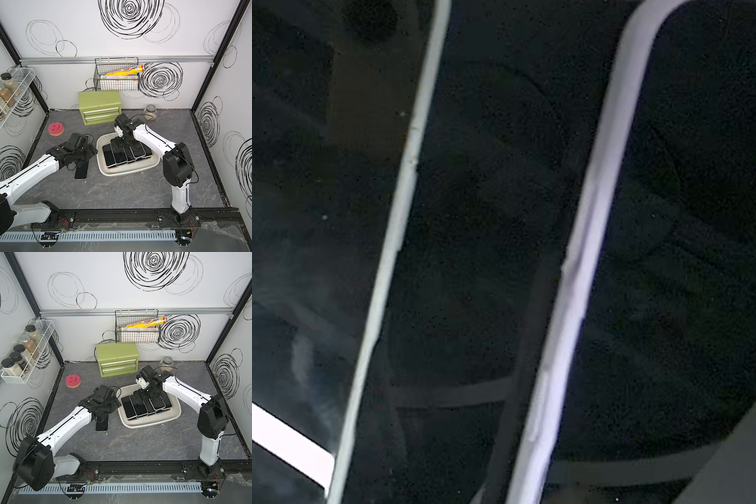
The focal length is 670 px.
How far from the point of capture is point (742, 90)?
16.4 cm

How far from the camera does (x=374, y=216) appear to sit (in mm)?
153

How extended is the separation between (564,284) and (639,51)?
0.050 meters

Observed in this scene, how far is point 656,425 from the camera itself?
0.181 m

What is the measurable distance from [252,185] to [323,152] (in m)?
0.018

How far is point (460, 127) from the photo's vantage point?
16.0 centimetres

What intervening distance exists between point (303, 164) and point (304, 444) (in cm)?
6.6

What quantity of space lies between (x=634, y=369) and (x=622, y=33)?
0.227ft

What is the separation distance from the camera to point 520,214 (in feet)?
0.547

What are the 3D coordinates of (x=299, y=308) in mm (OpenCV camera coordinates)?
(-46, 13, 155)

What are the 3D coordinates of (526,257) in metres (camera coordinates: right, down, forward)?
(0.004, 0.001, 0.168)

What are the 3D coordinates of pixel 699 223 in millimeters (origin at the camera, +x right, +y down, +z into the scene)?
(37, -7, 170)

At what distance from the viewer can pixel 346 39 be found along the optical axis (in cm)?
13.9

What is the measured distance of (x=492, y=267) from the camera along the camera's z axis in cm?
16.8

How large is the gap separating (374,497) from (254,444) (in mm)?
32

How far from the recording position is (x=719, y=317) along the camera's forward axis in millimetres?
176

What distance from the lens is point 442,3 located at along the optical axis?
0.142 metres

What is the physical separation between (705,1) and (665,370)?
74mm
